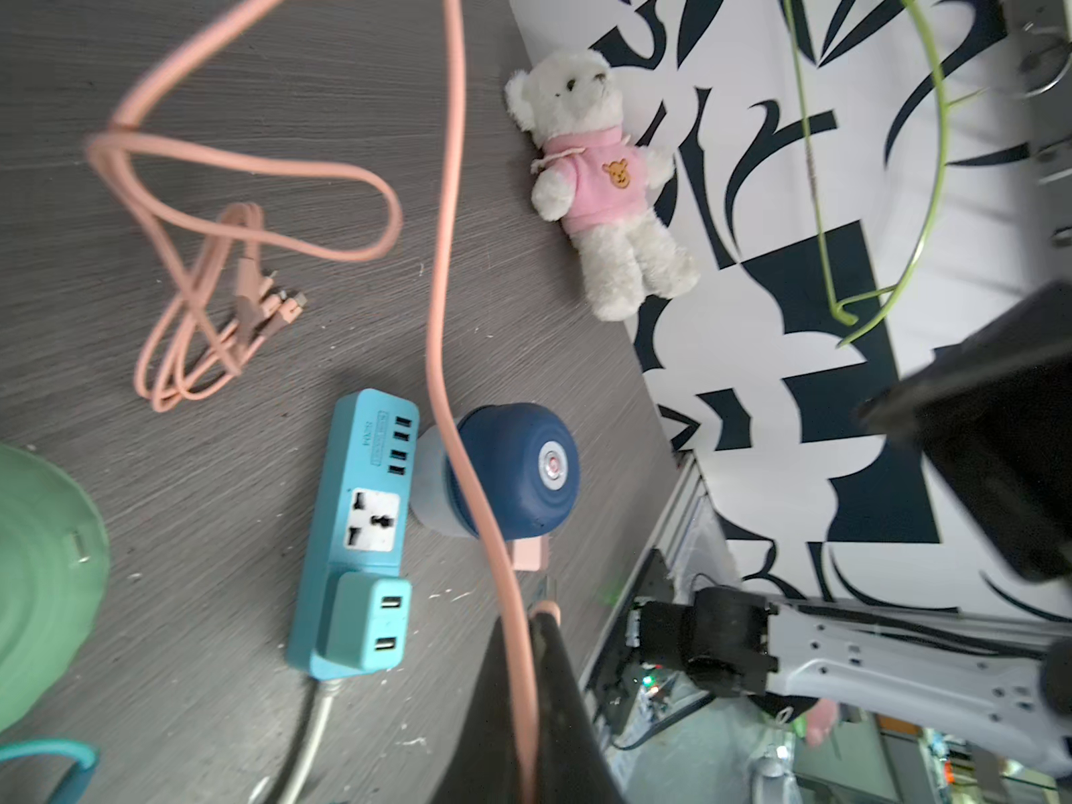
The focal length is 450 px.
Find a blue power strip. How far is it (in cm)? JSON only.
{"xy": [355, 595], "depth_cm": 23.0}
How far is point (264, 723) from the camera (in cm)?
24.4
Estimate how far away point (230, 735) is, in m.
0.232
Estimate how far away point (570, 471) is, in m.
0.304
